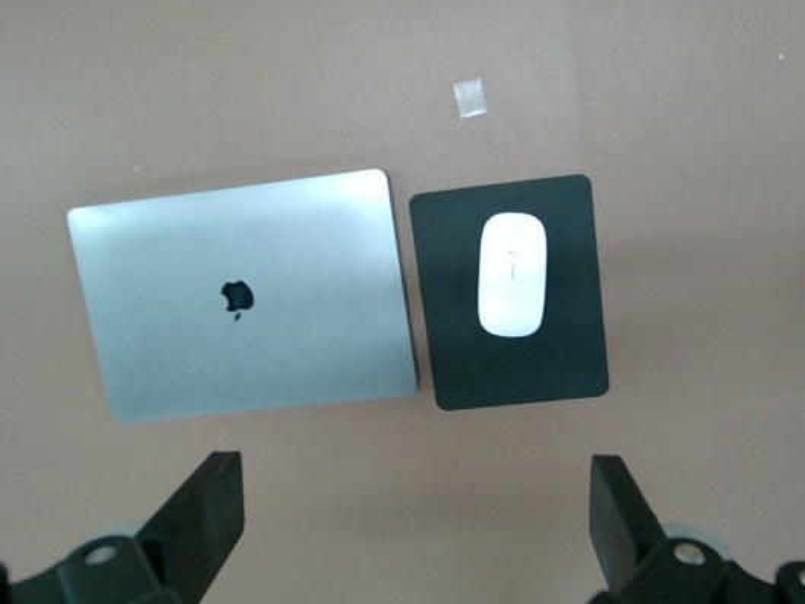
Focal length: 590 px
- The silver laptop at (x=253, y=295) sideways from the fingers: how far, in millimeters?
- Just about 179 mm to the left.
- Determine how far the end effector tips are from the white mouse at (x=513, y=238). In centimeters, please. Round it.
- Estimated at 37 cm.
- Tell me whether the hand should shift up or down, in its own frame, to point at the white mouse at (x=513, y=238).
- The gripper should go up.
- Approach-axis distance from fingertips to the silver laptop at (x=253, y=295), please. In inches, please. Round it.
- About 15 in.
